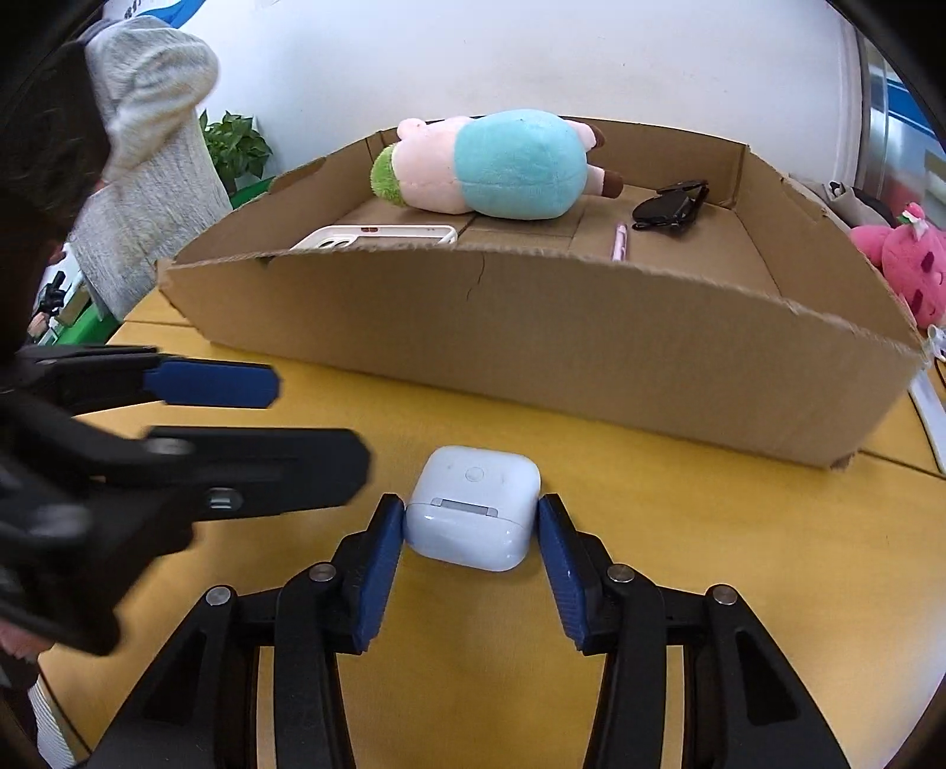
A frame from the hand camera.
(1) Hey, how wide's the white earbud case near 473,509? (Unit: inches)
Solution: Roughly 1.5 in.
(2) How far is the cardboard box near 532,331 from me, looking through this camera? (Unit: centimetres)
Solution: Roughly 11.3 cm.
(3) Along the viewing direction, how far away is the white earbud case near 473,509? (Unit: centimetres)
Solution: Roughly 10.7 cm.
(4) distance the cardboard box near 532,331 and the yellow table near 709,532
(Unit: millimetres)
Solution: Roughly 100 mm.
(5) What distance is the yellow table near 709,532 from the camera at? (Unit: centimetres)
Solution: Roughly 10.9 cm.
